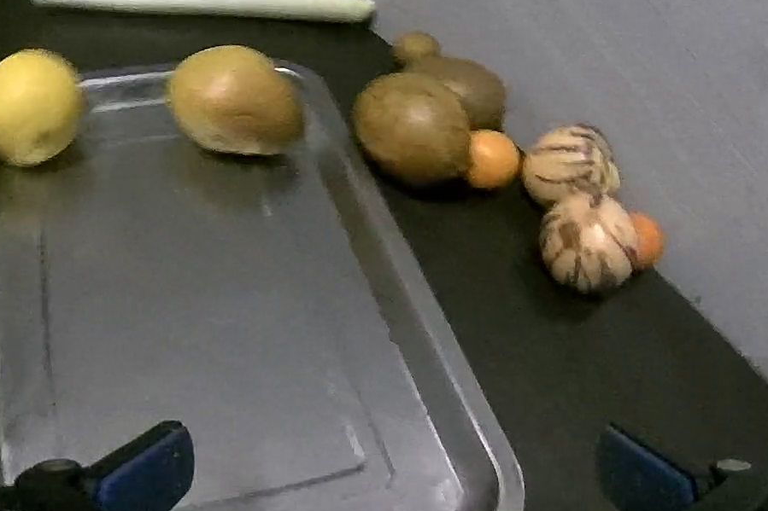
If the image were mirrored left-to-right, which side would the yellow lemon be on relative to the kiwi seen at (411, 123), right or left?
right
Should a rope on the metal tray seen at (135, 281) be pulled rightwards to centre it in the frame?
yes
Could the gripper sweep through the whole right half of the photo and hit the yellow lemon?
no
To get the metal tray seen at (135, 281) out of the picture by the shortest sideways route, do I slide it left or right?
left
